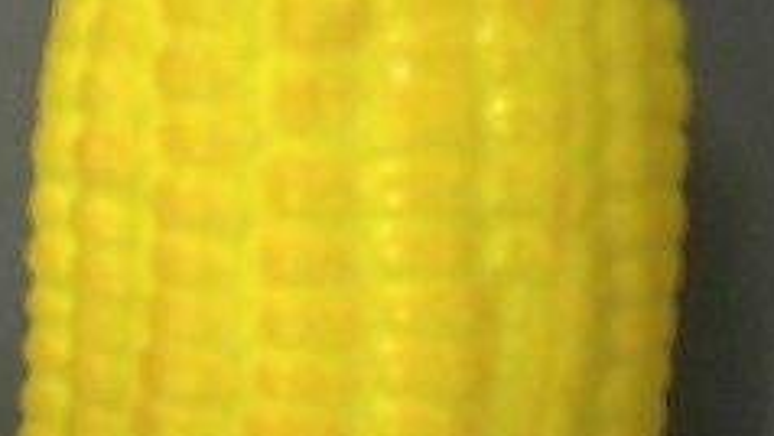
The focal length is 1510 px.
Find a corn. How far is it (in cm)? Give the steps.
Position in the image: (369, 99)
Opposite edges: (27, 337), (666, 378)
Size in the image = √((666 - 27)² + (378 - 337)²) = 640 px
True size ≈ 4.7 cm
Depth = focal length · true size / size in the image = 1510 · 4.7 / 640 = 11.1 cm
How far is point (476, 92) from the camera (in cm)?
10.1
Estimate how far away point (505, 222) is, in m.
0.10
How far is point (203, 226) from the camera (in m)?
0.10
